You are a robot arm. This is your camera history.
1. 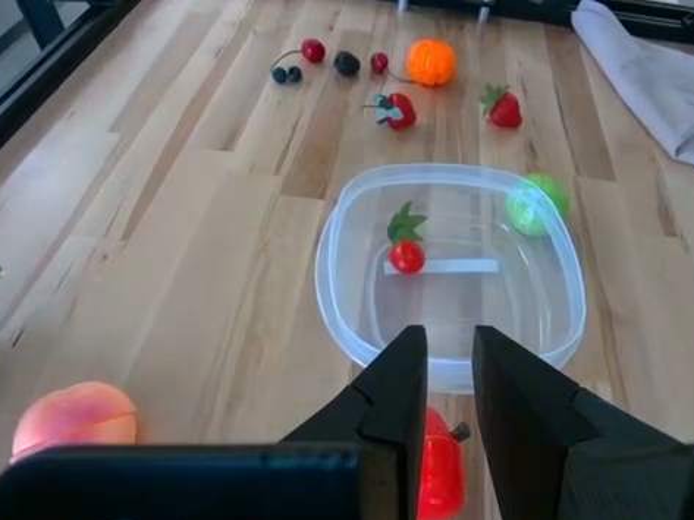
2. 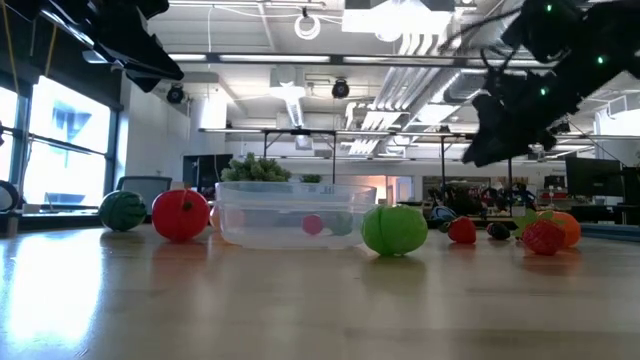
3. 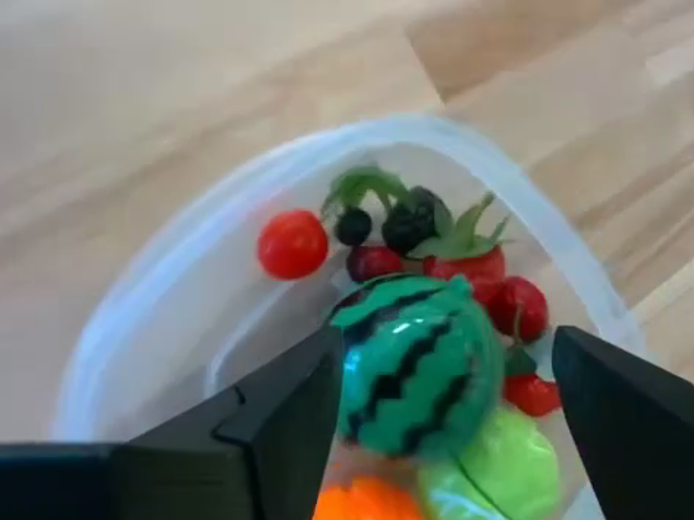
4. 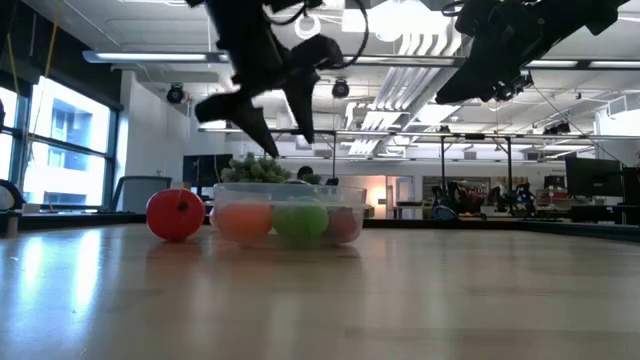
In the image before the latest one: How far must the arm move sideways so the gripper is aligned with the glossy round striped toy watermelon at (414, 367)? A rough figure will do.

In the left-right direction, the glossy round striped toy watermelon at (414, 367) is displaced from the claw by 1 centimeter to the left.

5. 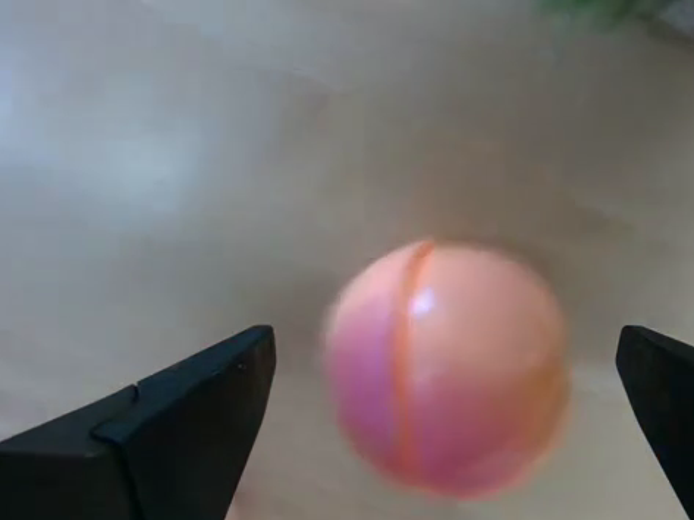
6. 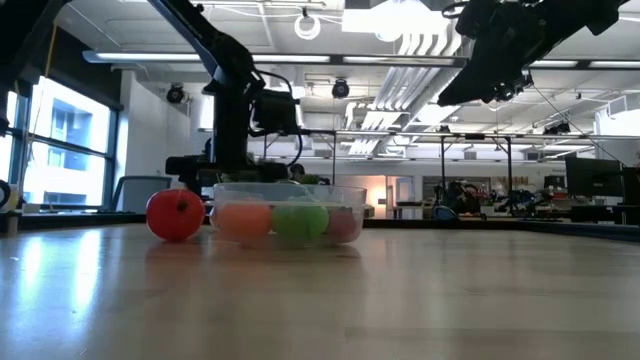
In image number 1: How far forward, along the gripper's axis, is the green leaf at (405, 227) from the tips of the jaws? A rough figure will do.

For the fingertips to be even with the green leaf at (405, 227), the arm must advance 27 centimeters.

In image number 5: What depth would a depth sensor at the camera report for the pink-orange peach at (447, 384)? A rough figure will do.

The image puts the pink-orange peach at (447, 384) at a depth of 9 centimeters.

